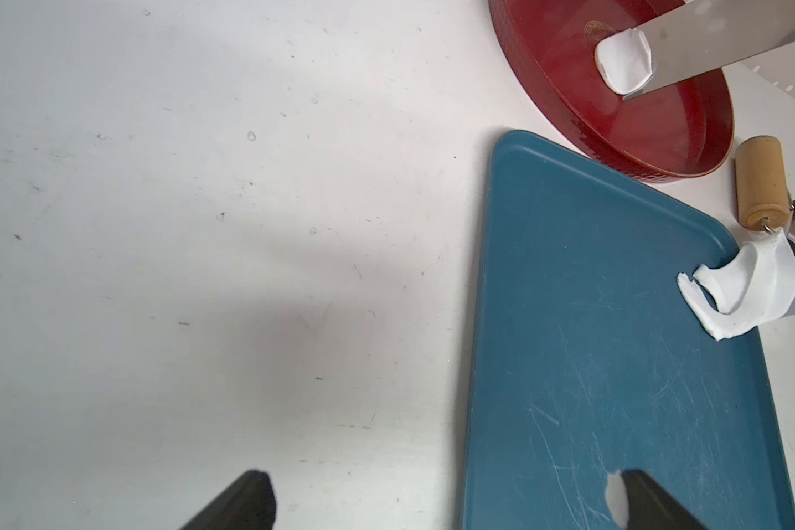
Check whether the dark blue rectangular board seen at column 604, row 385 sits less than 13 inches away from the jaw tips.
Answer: yep
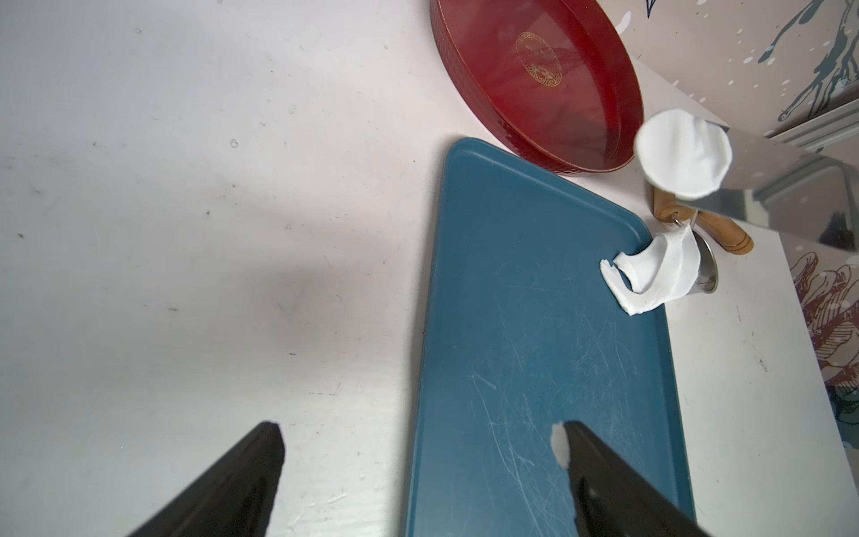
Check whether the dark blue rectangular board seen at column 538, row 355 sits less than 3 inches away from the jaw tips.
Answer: nope
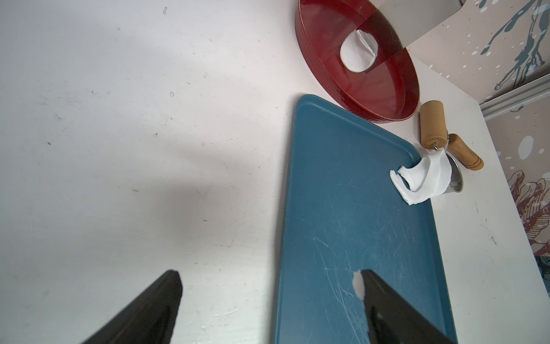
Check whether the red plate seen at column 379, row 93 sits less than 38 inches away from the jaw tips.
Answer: yep
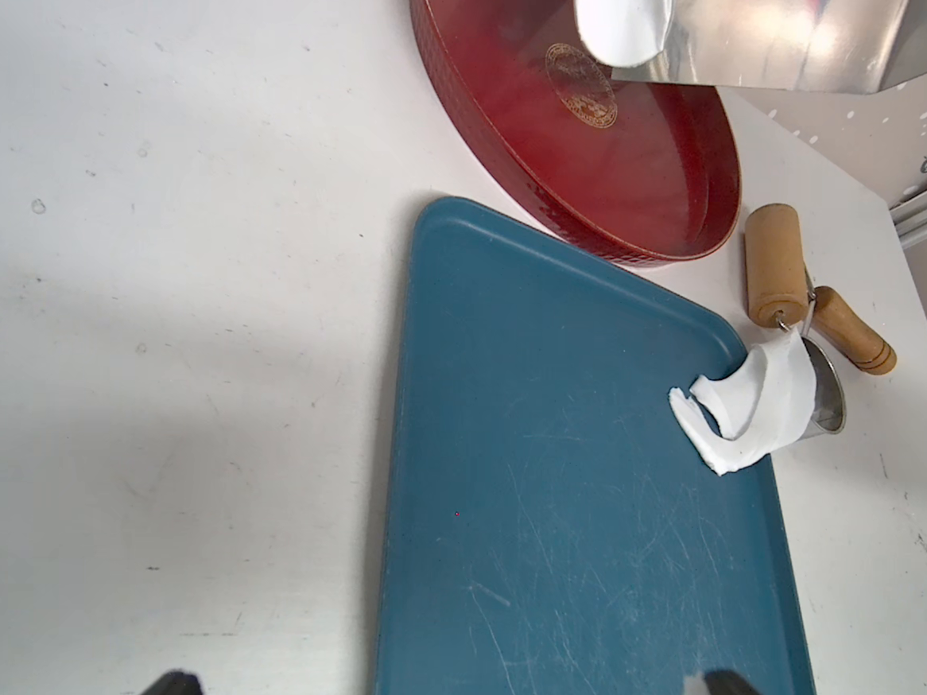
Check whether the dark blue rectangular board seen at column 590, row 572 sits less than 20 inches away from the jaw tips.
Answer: yep
